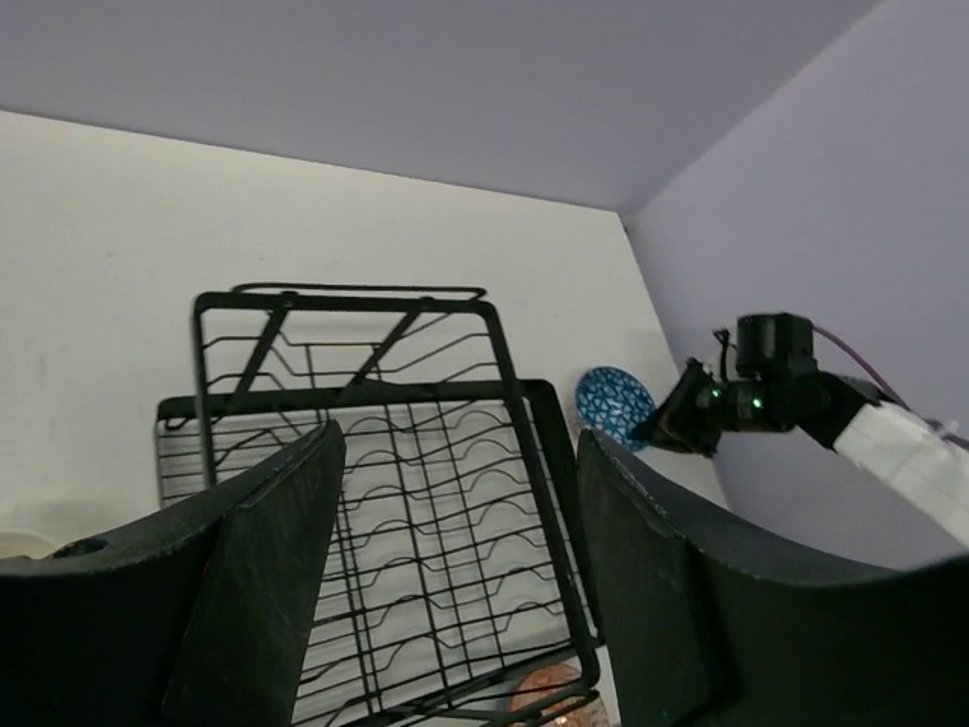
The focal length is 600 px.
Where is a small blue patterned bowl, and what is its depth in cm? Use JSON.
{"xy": [613, 402], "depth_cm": 74.5}
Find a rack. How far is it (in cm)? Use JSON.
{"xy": [456, 589], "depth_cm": 58.0}
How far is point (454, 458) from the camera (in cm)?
64.0
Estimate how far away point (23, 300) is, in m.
0.505
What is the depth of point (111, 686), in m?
0.062
